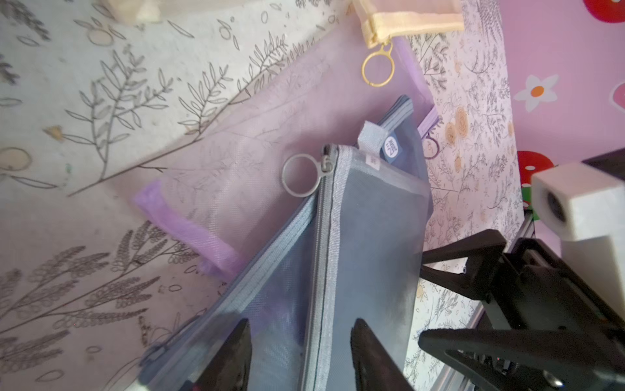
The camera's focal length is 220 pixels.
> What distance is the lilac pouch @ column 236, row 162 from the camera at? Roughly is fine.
12 centimetres
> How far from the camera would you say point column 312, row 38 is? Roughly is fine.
15 centimetres
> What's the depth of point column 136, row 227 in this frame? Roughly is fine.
10 centimetres
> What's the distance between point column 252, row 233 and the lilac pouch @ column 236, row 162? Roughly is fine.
4 centimetres
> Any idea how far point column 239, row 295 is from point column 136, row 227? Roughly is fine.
6 centimetres
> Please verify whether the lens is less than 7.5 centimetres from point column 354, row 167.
no
